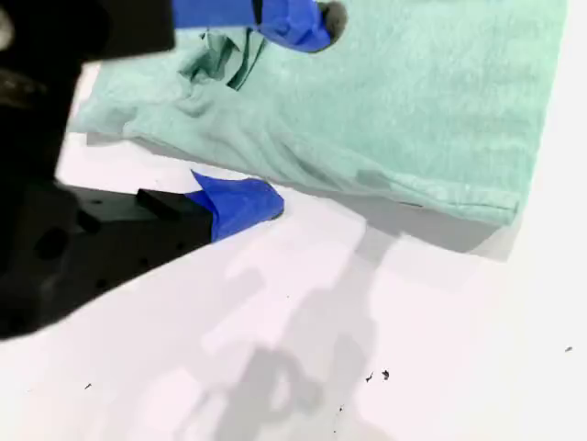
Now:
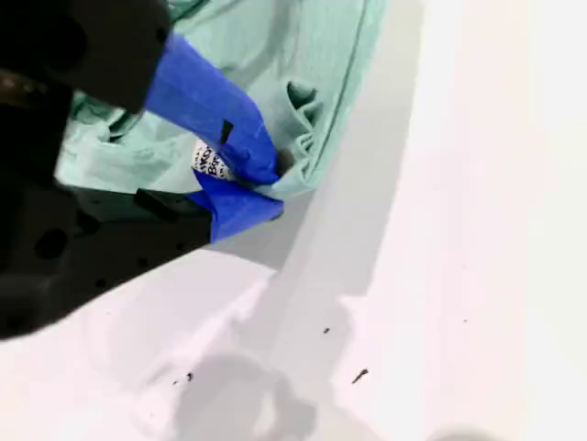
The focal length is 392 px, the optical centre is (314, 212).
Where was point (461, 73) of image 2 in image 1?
out of view
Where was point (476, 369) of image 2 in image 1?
out of view
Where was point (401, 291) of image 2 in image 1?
out of view
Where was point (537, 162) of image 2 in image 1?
out of view
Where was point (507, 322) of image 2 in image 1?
out of view
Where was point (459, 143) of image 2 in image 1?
out of view
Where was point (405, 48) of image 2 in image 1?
out of view
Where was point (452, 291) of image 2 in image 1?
out of view
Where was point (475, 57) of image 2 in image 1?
out of view
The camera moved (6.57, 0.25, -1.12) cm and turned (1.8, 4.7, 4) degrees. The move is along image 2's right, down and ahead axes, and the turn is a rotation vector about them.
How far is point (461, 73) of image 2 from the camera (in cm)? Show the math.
In image 1: out of view, so can't triangulate
Depth ≈ 13.5 cm
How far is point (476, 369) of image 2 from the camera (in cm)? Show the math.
In image 1: out of view, so can't triangulate
Depth ≈ 11.5 cm
